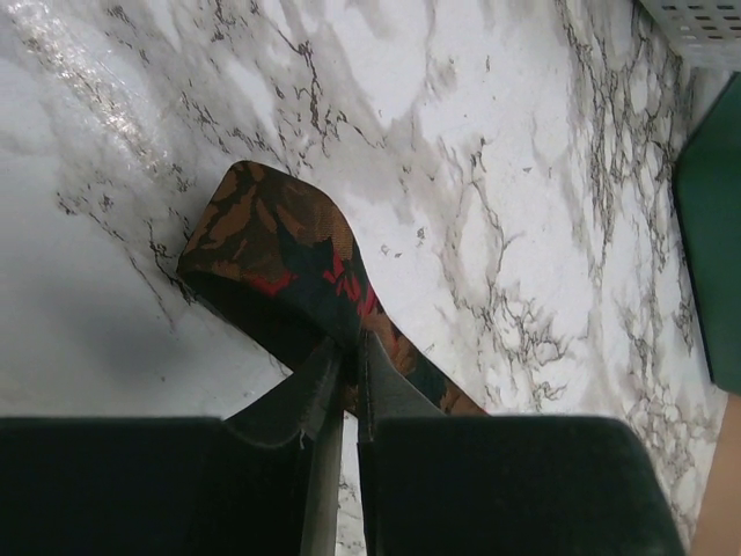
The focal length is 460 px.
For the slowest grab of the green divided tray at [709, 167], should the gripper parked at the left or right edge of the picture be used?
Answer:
left
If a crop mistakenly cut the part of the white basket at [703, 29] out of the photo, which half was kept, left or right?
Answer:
left
